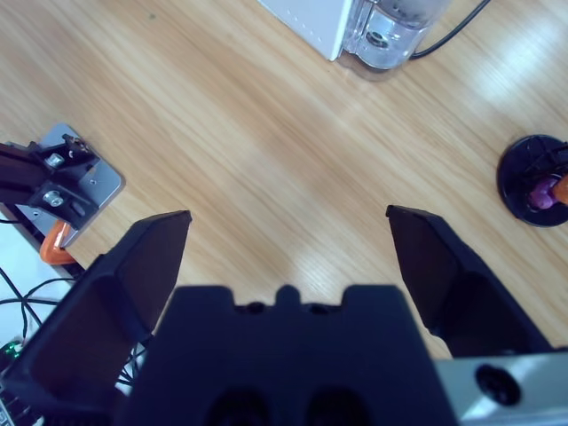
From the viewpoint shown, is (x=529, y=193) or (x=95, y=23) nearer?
(x=529, y=193)

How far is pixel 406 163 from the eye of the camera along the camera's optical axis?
0.313 metres

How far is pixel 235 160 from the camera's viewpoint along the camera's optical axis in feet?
1.027

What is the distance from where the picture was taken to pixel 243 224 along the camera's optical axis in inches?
12.21

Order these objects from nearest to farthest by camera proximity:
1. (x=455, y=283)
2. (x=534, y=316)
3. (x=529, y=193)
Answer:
(x=455, y=283) < (x=529, y=193) < (x=534, y=316)

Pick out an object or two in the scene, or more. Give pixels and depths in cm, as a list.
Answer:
- stand [532,182]: 28.8 cm

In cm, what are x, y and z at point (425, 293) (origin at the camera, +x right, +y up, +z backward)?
(4.7, -2.4, -9.1)

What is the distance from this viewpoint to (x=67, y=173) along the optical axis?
0.286 m

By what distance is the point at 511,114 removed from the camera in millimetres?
315

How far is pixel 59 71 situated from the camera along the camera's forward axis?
0.316 m

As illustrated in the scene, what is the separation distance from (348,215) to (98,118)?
1.053ft

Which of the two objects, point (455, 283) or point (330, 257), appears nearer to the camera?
point (455, 283)

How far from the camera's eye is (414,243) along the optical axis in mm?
100

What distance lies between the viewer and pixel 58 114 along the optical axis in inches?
12.37

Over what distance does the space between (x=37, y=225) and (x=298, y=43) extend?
0.374 metres

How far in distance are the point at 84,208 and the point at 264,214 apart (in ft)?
0.664

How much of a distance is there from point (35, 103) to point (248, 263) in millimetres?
330

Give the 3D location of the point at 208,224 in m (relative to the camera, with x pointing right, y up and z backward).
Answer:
(-0.097, 0.001, -0.310)
